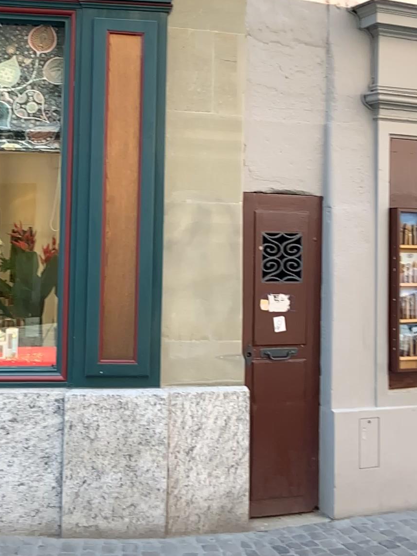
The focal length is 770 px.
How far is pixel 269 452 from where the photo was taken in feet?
15.4

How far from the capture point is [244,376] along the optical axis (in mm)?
4537

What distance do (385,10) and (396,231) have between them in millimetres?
1378

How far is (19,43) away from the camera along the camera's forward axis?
14.1 feet

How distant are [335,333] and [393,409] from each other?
0.64 m

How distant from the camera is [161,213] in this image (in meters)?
4.34

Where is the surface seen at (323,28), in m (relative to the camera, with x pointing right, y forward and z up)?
(0.71, 4.68, 1.53)

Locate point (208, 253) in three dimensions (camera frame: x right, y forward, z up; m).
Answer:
(0.00, 4.42, 0.14)

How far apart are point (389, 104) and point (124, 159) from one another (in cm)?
173

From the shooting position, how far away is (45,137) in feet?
14.2

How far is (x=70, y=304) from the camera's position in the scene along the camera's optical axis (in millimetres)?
4279

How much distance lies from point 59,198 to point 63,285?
1.60 ft

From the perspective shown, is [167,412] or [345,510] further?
[345,510]

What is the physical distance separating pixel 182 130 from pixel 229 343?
125 cm

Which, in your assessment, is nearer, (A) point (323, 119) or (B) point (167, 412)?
(B) point (167, 412)

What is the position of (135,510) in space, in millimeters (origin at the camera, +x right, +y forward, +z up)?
(-397, 4291, -1252)

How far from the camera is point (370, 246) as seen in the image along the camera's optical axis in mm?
4805

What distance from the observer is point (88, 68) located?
4201 millimetres

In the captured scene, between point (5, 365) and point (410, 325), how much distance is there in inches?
98.1

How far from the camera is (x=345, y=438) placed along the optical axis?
15.6 ft
